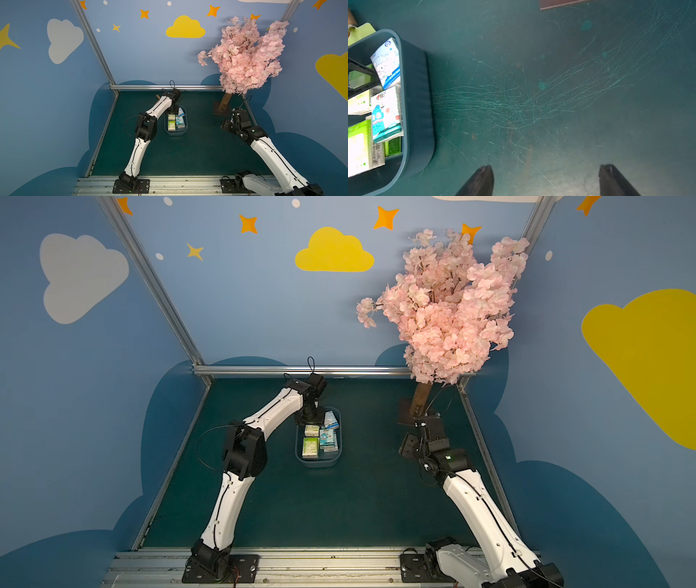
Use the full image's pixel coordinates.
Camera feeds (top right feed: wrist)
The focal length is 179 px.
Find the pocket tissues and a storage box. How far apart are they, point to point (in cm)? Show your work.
Pocket tissues: pixel (388, 114), depth ≈ 28.5 cm
Storage box: pixel (419, 103), depth ≈ 30.3 cm
Offset across the image ≈ 4.1 cm
Depth offset = 30.3 - 28.5 = 1.8 cm
Total distance = sqrt(offset across the image^2 + depth offset^2) = sqrt(4.1^2 + 1.8^2) = 4.5 cm
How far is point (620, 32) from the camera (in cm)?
28.2
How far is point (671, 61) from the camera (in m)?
0.256
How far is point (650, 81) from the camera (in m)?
0.256
